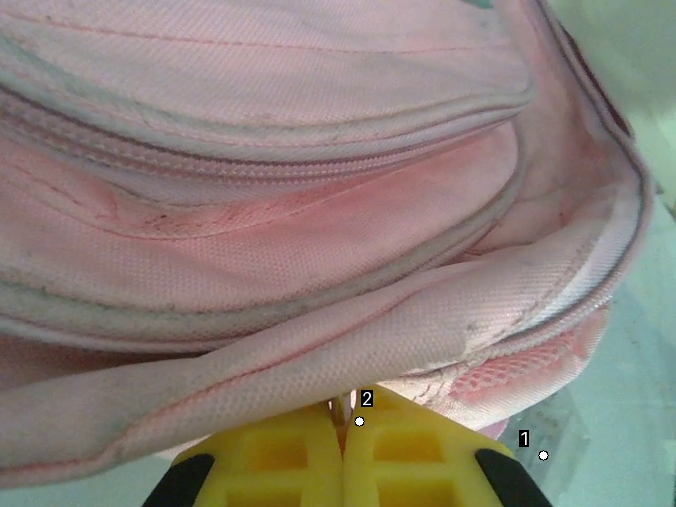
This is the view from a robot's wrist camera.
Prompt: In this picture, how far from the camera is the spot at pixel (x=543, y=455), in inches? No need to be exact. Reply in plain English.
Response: 9 inches or so.

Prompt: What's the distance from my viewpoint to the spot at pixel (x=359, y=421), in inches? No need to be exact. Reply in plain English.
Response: Approximately 3 inches.

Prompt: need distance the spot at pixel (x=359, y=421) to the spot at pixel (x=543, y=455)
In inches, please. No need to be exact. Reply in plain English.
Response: Best guess: 9 inches.

